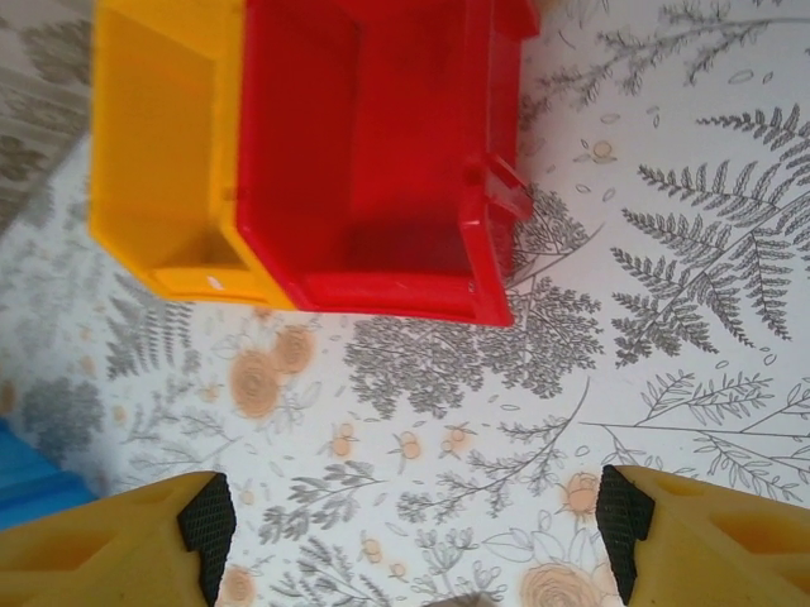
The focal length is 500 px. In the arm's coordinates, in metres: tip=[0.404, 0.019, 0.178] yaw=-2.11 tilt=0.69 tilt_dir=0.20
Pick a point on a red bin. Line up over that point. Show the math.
Red bin: pixel (381, 202)
Spot straight below the gripper: (578, 391)
Gap right in the image: about -0.102 m
Gap up in the image: about 0.104 m
Image right, in the arm's axes = (cos(yaw), sin(yaw)) = (cos(-2.11), sin(-2.11)) = (-0.513, -0.858)
Image up, in the arm's axes = (-sin(yaw), cos(yaw)) = (0.858, -0.513)
Move = gap right * image right + gap up * image up = -0.102 * (-0.513, -0.858) + 0.104 * (0.858, -0.513) = (0.142, 0.034) m
New position = tip + move = (0.404, 0.019) + (0.142, 0.034) = (0.546, 0.053) m
Length of the move = sqrt(0.142^2 + 0.034^2) = 0.146 m
Already lined up (within 0.02 m)? 0.146 >= 0.02, so no
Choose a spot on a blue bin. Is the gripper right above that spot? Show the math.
Blue bin: pixel (34, 490)
Spot straight below the gripper: (578, 391)
Gap right in the image: about -0.415 m
Gap up in the image: about -0.092 m
Image right, in the arm's axes = (cos(yaw), sin(yaw)) = (cos(-2.11), sin(-2.11)) = (-0.513, -0.858)
Image up, in the arm's axes = (-sin(yaw), cos(yaw)) = (0.858, -0.513)
Move = gap right * image right + gap up * image up = -0.415 * (-0.513, -0.858) + (-0.092) * (0.858, -0.513) = (0.134, 0.403) m
New position = tip + move = (0.404, 0.019) + (0.134, 0.403) = (0.538, 0.422) m
Length of the move = sqrt(0.134^2 + 0.403^2) = 0.425 m
Lined up (within 0.02 m)? 0.425 >= 0.02, so no
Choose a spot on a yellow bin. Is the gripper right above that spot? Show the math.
Yellow bin: pixel (167, 68)
Spot straight below the gripper: (578, 391)
Gap right in the image: about -0.231 m
Gap up in the image: about 0.200 m
Image right, in the arm's axes = (cos(yaw), sin(yaw)) = (cos(-2.11), sin(-2.11)) = (-0.513, -0.858)
Image up, in the arm's axes = (-sin(yaw), cos(yaw)) = (0.858, -0.513)
Move = gap right * image right + gap up * image up = -0.231 * (-0.513, -0.858) + 0.200 * (0.858, -0.513) = (0.290, 0.096) m
New position = tip + move = (0.404, 0.019) + (0.290, 0.096) = (0.694, 0.115) m
Length of the move = sqrt(0.290^2 + 0.096^2) = 0.305 m
Lined up (within 0.02 m)? 0.305 >= 0.02, so no
